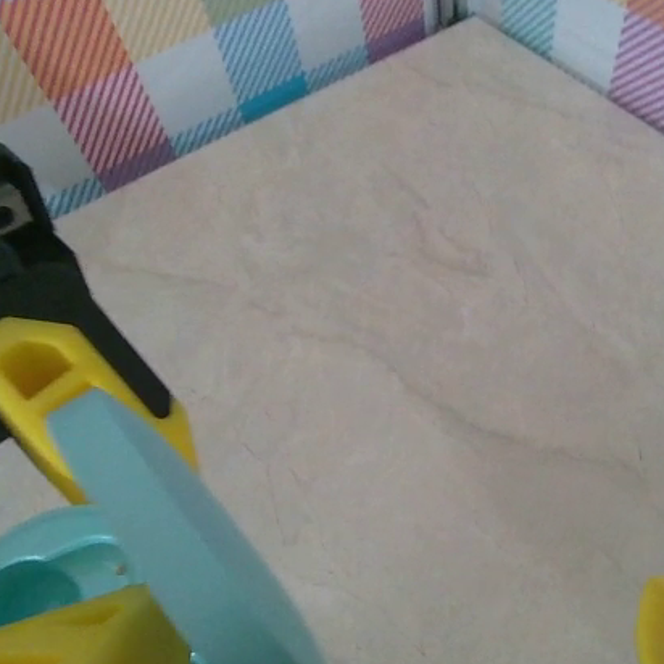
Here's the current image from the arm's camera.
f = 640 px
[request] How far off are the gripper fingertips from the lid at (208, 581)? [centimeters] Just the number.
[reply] 3.3
